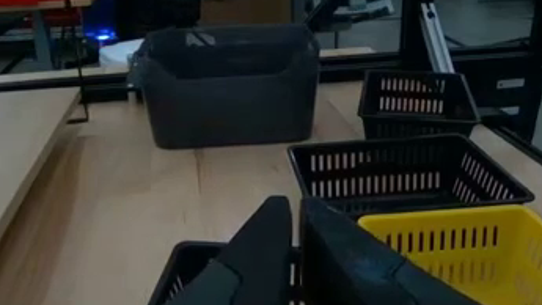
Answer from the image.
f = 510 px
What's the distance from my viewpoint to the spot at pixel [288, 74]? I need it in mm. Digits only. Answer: 542
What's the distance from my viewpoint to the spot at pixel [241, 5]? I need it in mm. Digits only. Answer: 2376
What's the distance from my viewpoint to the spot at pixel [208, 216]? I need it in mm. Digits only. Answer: 434
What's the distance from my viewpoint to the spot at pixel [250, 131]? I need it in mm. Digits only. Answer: 559
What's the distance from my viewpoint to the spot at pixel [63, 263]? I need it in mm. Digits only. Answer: 378
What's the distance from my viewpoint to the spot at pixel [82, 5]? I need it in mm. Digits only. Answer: 2048
